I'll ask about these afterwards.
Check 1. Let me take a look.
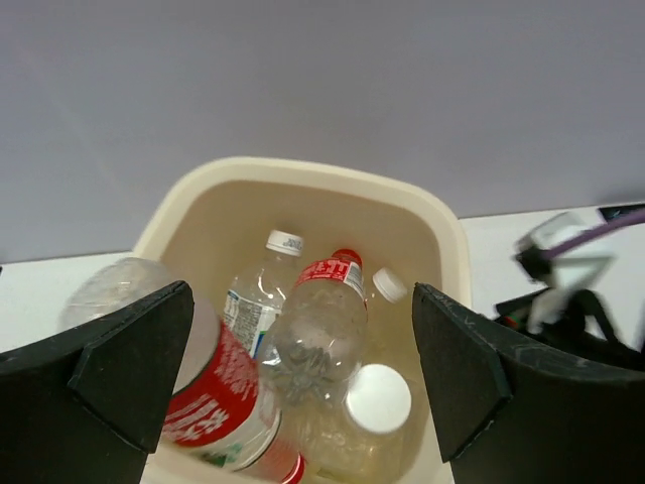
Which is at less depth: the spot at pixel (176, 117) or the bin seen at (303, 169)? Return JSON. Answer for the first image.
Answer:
{"estimate": "bin seen at (303, 169)"}
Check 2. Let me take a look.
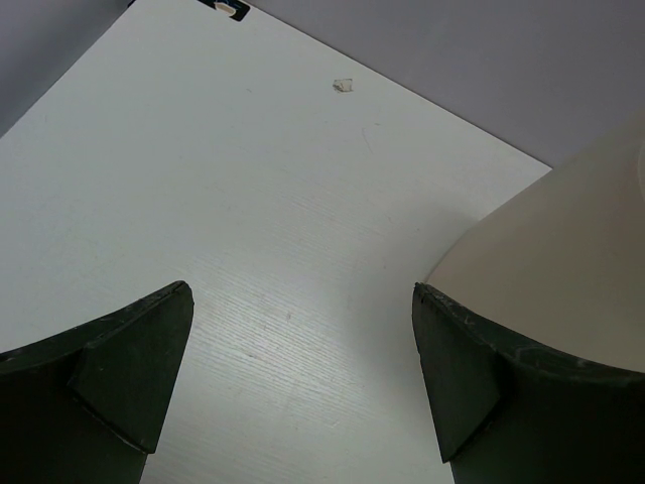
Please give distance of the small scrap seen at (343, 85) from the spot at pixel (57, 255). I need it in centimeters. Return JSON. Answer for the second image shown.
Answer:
{"estimate_cm": 37.5}
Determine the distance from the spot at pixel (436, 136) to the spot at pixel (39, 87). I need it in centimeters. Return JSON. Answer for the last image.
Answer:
{"estimate_cm": 46.1}
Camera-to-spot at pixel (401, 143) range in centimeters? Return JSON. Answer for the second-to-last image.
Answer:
{"estimate_cm": 44.3}
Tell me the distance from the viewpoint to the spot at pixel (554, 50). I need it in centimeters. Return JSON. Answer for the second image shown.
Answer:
{"estimate_cm": 42.7}
